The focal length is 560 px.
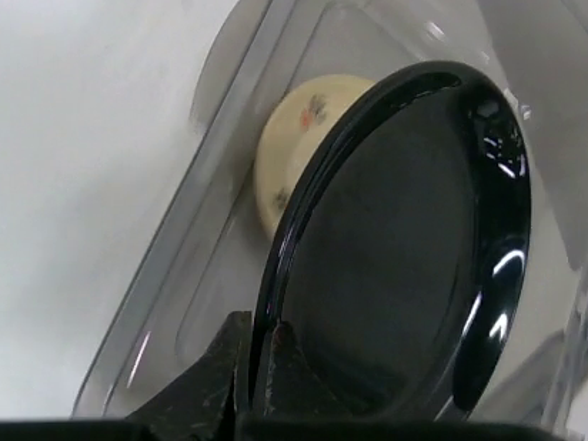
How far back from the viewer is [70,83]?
1.048ft

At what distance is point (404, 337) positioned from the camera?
0.201m

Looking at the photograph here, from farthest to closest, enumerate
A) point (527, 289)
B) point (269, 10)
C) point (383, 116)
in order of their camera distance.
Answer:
point (527, 289) → point (269, 10) → point (383, 116)

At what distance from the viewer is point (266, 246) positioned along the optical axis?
372mm

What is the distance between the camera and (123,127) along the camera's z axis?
0.332 metres

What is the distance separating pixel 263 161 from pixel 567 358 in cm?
35.0

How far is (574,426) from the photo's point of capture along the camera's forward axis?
508mm

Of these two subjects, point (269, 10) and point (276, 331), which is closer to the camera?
point (276, 331)

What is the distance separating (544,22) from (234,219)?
31.2cm

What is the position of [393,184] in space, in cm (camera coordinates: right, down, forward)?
(3.2, -1.1, 18.5)

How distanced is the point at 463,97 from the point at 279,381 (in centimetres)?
13.8

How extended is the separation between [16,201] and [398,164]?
214mm

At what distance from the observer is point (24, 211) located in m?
0.299

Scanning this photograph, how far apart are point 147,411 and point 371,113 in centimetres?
10.9

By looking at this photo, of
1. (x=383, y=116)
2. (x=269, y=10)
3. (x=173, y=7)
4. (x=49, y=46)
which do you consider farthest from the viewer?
(x=173, y=7)

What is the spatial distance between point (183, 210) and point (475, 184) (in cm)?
18.8

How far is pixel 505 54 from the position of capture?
20.00 inches

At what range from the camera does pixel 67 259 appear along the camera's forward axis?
307mm

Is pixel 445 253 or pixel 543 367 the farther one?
pixel 543 367

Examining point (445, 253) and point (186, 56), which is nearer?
point (445, 253)

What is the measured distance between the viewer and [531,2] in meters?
0.474

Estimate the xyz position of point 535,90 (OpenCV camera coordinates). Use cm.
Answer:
(21.3, -11.3, 50.6)

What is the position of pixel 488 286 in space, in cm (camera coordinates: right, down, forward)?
(7.8, 2.7, 22.6)
